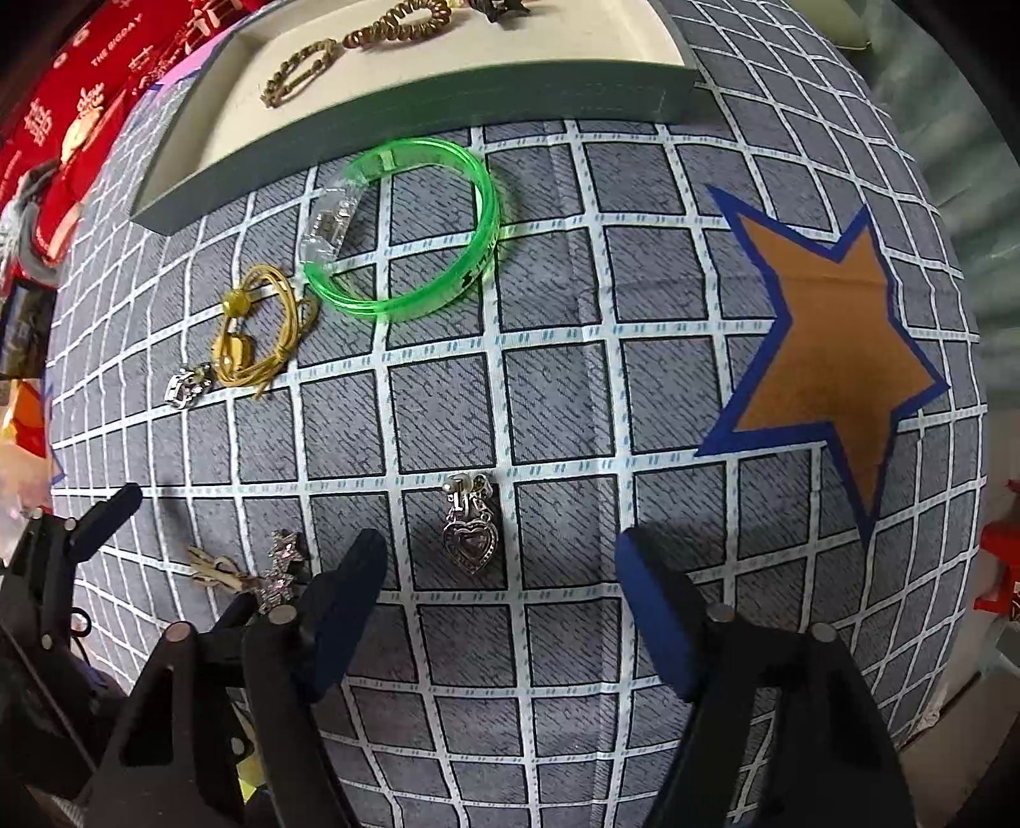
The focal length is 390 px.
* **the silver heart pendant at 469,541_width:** 1.9 cm
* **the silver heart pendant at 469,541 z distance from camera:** 12.8 cm
